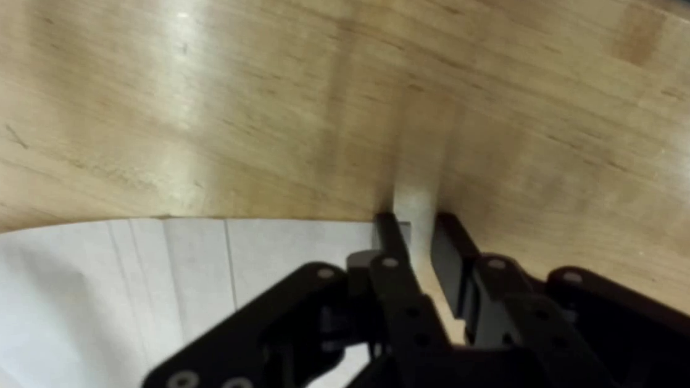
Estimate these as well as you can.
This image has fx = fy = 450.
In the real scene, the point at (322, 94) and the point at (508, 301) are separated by 9.2 centimeters, point to point.
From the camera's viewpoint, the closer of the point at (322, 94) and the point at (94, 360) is the point at (322, 94).
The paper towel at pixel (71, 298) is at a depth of 19.1 centimeters.
